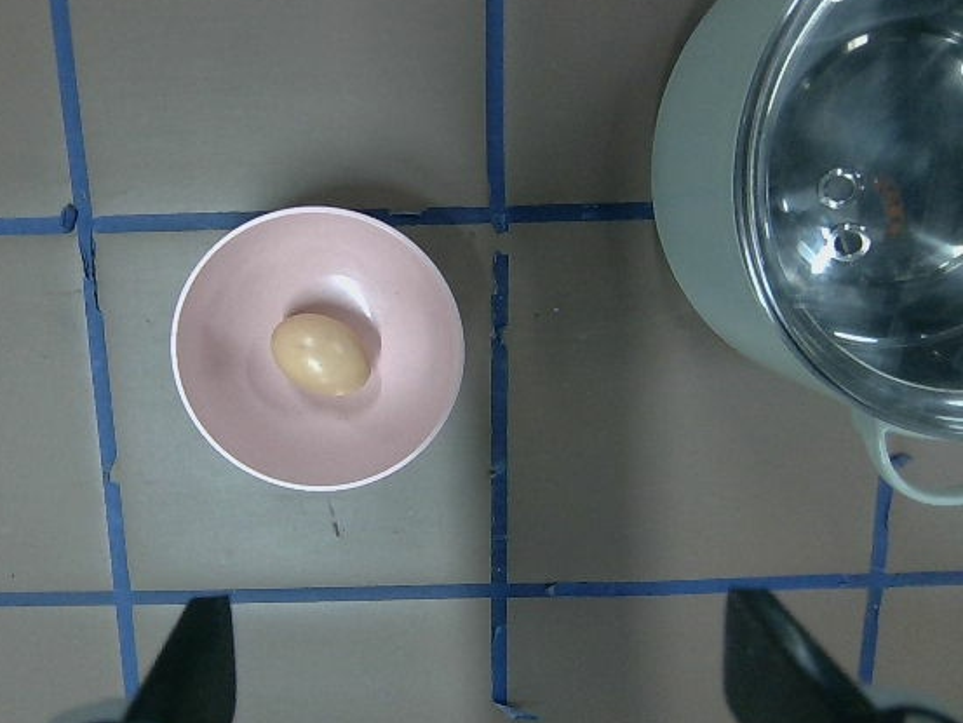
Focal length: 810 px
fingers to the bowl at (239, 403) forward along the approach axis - 29 cm
